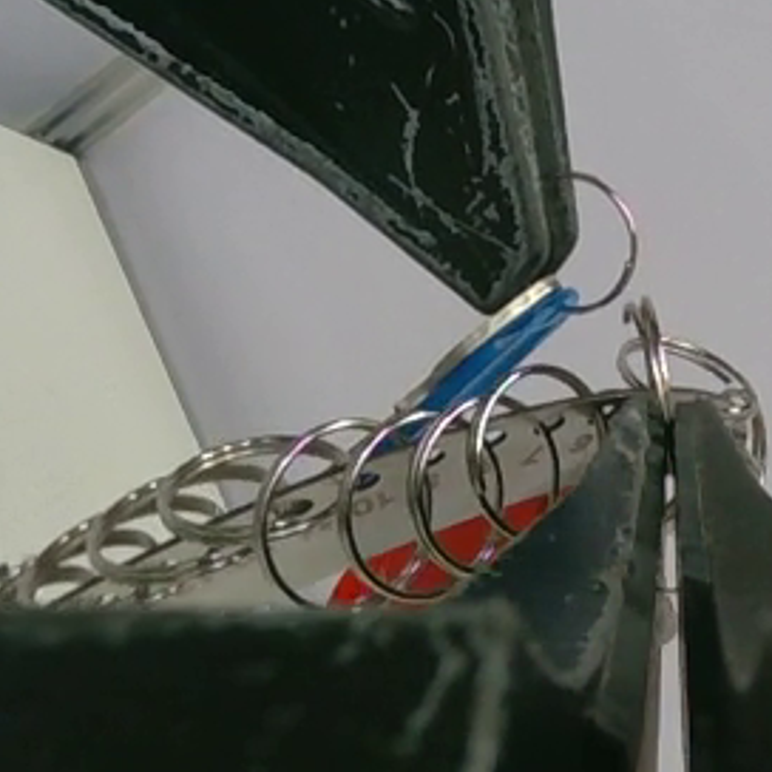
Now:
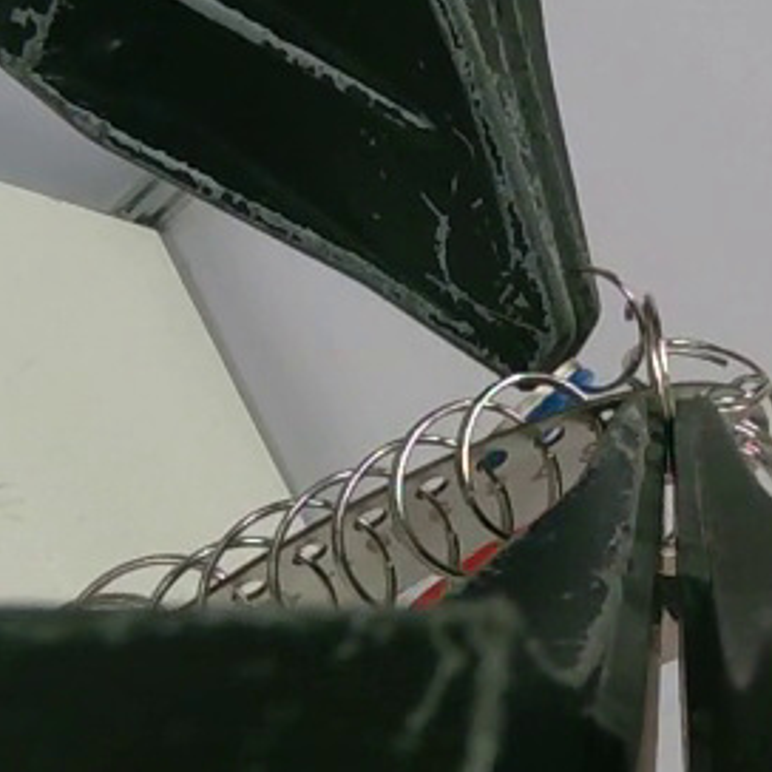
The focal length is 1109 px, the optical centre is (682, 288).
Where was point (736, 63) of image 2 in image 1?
[693, 41]
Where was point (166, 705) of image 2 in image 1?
on the gripper
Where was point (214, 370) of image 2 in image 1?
[124, 305]
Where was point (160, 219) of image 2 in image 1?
[79, 145]
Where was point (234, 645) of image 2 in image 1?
on the gripper
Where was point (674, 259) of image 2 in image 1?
[614, 231]
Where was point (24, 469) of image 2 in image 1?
out of view
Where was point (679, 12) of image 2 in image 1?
out of view
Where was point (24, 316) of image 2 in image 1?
out of view
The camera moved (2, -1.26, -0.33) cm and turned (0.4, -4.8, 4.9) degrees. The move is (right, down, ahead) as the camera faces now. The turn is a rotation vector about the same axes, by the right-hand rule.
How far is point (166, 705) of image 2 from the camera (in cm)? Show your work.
Match in image 1: it moves with the camera, so can't triangulate
Depth by eye ≈ 3.2 cm
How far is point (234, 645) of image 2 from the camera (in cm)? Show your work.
Match in image 1: it moves with the camera, so can't triangulate
Depth by eye ≈ 3.3 cm
